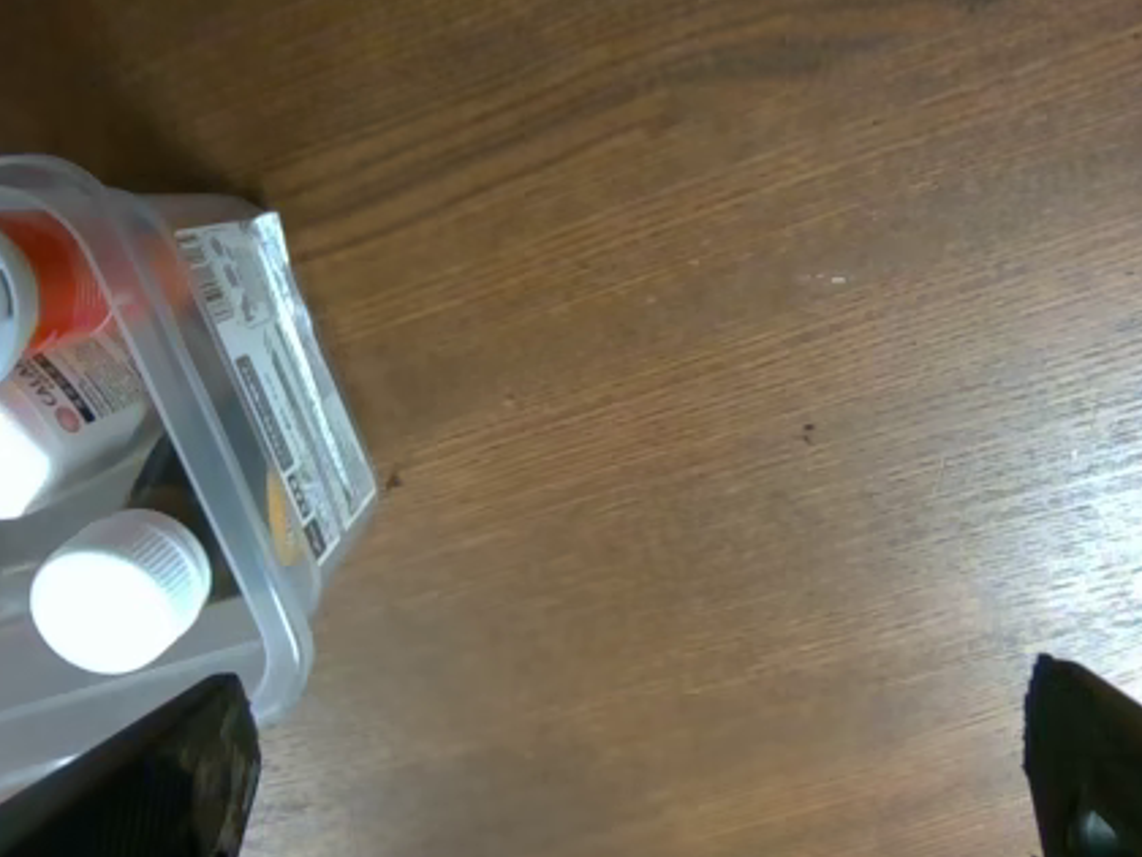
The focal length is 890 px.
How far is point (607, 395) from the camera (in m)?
0.278
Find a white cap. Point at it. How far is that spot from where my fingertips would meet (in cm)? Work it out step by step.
Where the fingertips would meet: at (602, 723), depth ≈ 9.5 cm
White cap: at (126, 580), depth ≈ 17.7 cm
Ahead = object depth - fingertip depth = 17.7 - 9.5 = 8.2 cm
Right of the fingertips ≈ -9.6 cm
Down from the fingertips ≈ 0.2 cm
Distance = √(ahead² + right² + down²) = √(8.2² + (-9.6)² + 0.2²) = 12.6 cm
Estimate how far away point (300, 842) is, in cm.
33.5
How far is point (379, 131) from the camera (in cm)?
26.1
